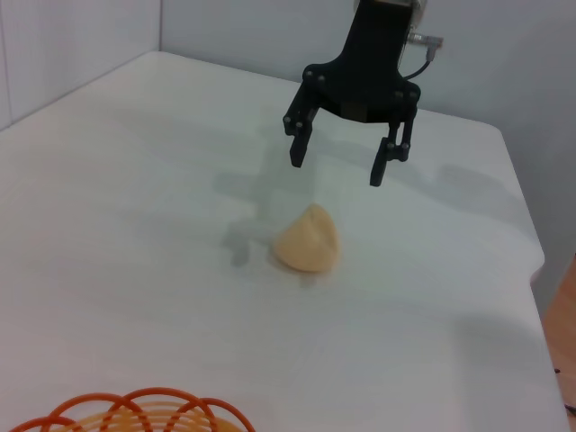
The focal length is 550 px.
How wide do my fingers need to spread to hold the pastry at pixel (308, 239), in inches? Number only. 2.2
What is the depth value of the pastry at pixel (308, 239), in inches? Number only. 18.2
